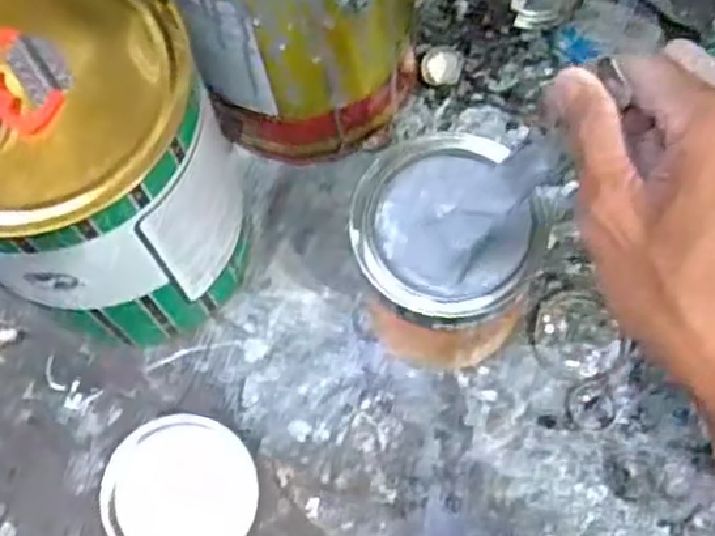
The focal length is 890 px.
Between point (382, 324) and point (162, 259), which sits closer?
point (162, 259)

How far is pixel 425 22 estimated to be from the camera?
0.69m

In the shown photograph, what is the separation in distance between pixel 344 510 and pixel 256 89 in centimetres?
26.7

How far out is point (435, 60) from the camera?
0.67 metres

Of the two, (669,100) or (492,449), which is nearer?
(669,100)

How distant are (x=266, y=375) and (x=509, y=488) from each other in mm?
176

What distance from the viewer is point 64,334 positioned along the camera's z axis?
613 mm

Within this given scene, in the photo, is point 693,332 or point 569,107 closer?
point 693,332

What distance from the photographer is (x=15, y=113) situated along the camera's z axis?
0.44 m

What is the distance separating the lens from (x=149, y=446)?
1.832ft

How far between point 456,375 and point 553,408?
2.65 inches

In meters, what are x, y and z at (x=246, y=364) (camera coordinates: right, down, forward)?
(-0.075, 0.065, 0.601)

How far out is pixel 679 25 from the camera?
0.64 m

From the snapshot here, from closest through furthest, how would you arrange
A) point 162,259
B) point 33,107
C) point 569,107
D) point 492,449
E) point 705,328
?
point 705,328 < point 569,107 < point 33,107 < point 162,259 < point 492,449

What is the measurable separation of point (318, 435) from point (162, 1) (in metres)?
0.28

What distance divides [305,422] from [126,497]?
0.395 feet

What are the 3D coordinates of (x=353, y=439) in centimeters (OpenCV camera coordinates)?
(-0.3, 11.2, 58.0)

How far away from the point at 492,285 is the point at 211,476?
21.3 centimetres

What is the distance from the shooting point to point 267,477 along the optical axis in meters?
0.56

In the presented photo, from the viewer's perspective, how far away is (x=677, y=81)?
306 mm

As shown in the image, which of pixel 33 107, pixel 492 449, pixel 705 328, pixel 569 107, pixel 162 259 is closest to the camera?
pixel 705 328

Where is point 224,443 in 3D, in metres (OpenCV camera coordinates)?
(-0.083, 0.109, 0.553)

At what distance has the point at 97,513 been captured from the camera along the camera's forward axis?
0.56 metres
